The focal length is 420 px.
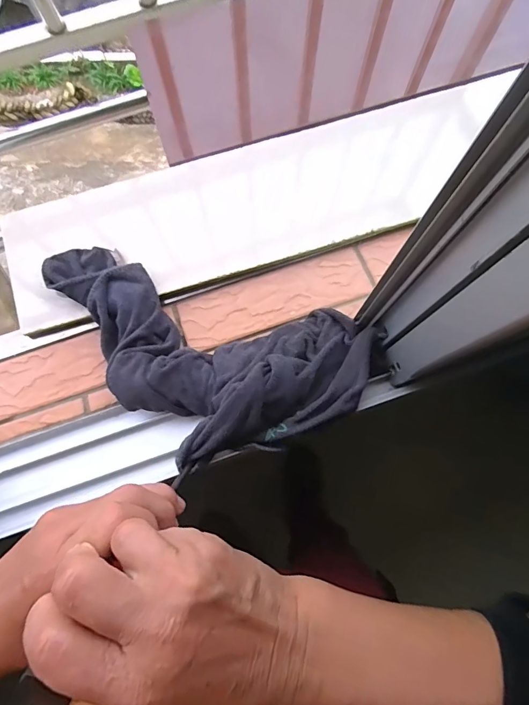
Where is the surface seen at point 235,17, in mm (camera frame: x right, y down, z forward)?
(-39, -448, 567)

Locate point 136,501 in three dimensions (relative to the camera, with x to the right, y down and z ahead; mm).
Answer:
(-74, 86, 244)

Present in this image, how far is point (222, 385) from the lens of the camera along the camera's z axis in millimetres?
359

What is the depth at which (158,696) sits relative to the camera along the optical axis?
0.166 m

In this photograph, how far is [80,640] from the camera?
16.7cm

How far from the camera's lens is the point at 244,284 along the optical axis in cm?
44.5

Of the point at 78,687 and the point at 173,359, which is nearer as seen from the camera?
the point at 78,687

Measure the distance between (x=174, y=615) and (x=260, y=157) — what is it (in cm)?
83.4

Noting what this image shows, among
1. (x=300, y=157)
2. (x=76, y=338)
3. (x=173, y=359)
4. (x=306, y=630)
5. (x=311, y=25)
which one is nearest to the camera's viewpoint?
(x=306, y=630)

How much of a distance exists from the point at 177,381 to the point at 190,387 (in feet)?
0.040

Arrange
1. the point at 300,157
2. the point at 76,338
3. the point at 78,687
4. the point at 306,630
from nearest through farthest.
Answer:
1. the point at 78,687
2. the point at 306,630
3. the point at 76,338
4. the point at 300,157

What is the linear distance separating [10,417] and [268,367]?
267 millimetres

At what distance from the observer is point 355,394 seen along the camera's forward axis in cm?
35.5

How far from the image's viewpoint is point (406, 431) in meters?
1.411

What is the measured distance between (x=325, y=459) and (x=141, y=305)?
117.1 cm

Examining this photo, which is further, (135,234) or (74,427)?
(135,234)

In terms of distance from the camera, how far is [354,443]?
56.80 inches

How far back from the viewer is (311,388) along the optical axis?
0.363 metres

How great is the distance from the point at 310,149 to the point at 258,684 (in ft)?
2.748

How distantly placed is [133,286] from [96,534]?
254 mm

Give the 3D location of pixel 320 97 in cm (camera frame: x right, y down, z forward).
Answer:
(9.9, -45.7, 75.9)

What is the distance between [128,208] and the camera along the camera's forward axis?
2.885 ft

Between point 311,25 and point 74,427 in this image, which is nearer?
point 74,427
